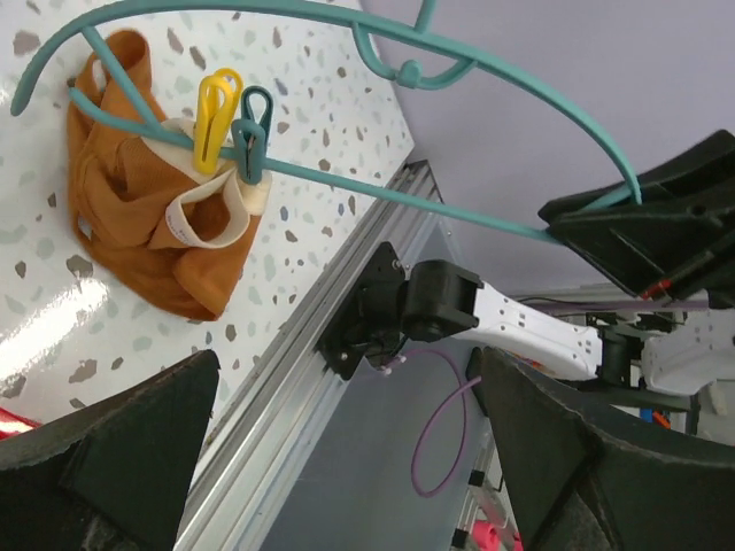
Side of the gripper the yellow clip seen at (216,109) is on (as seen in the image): left
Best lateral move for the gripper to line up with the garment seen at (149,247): left.
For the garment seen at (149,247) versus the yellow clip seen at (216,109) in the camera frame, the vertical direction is down.
